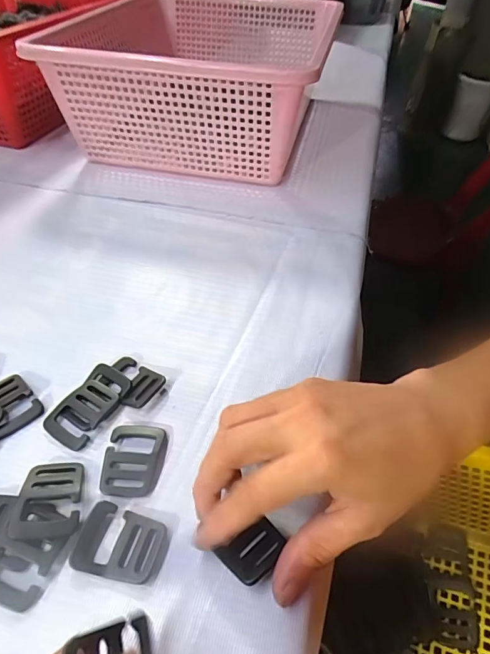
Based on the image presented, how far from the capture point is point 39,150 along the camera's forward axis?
505 mm

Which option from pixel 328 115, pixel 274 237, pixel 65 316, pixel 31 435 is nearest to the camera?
pixel 31 435

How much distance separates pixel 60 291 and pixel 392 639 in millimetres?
378

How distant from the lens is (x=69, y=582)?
0.203 metres

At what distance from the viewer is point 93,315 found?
32.8 cm

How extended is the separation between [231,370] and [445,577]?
244 millimetres

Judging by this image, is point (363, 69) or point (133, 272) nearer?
point (133, 272)

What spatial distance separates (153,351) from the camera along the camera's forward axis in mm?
303

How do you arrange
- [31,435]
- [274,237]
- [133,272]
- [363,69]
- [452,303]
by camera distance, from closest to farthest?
1. [31,435]
2. [133,272]
3. [274,237]
4. [363,69]
5. [452,303]

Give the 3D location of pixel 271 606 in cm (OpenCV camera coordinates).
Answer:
(1.3, 13.3, 19.7)

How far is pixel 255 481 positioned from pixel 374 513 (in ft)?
0.185

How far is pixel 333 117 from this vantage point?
615mm

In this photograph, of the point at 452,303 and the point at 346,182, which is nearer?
the point at 346,182

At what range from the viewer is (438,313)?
2402mm

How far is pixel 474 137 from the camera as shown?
7.863 ft

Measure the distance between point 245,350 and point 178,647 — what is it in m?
0.177

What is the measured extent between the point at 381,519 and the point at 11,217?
0.432m

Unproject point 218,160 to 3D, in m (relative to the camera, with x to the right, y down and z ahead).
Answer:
(-0.030, -0.186, 0.456)

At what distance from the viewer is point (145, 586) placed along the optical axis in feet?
0.662

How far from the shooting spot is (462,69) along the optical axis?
2222mm

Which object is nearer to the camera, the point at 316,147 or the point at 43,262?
the point at 43,262

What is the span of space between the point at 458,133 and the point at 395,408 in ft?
8.930

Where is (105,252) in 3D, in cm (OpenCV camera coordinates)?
(-13.1, -7.0, 38.5)
